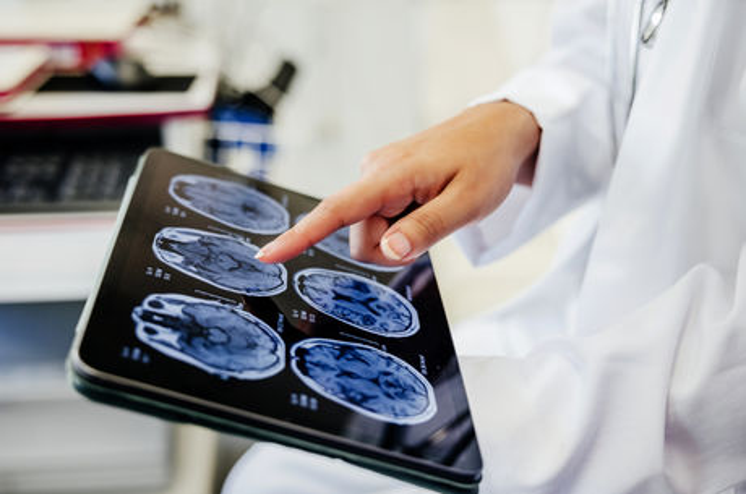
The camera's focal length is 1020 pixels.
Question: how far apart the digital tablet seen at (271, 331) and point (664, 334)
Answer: 0.202 metres.

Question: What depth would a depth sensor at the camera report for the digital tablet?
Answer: 0.505 metres.

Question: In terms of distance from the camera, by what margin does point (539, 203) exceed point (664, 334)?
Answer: 0.183 metres.

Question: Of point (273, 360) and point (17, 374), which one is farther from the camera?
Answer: Point (17, 374).

